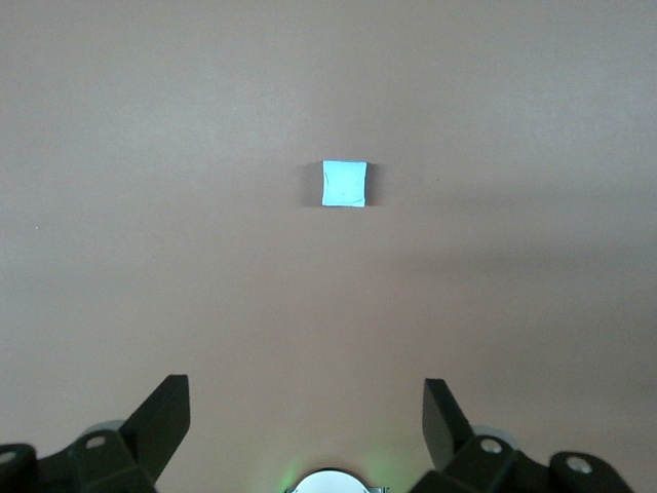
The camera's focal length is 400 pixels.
Question: Is the blue block at x=345, y=183 less than 1 m away from where the picture was taken?
[A] Yes
[B] No
Answer: [A] Yes

Question: Estimate the camera's range to the surface at x=312, y=90.
[A] 0.579 m
[B] 0.278 m
[C] 1.205 m
[D] 2.509 m
Answer: [A] 0.579 m

Question: At what distance from the camera does the surface at x=152, y=342 appear?
[A] 0.683 m
[B] 0.372 m
Answer: [A] 0.683 m

Question: Camera-to-surface at x=334, y=107 range?
[A] 0.583 m
[B] 3.101 m
[C] 1.017 m
[D] 1.776 m
Answer: [A] 0.583 m

Question: Where along the depth axis is the surface at x=276, y=291, counting from the camera?
[A] 1.332 m
[B] 0.650 m
Answer: [B] 0.650 m

Question: Work out how far the surface at x=161, y=251 is from the camera's viewpoint.
[A] 1.310 m
[B] 0.645 m
Answer: [B] 0.645 m

Question: Depth reading at the surface at x=314, y=324?
[A] 0.660 m
[B] 0.159 m
[C] 0.324 m
Answer: [A] 0.660 m

Question: What depth does the camera see the surface at x=610, y=97 at?
[A] 0.897 m
[B] 1.438 m
[C] 0.559 m
Answer: [C] 0.559 m

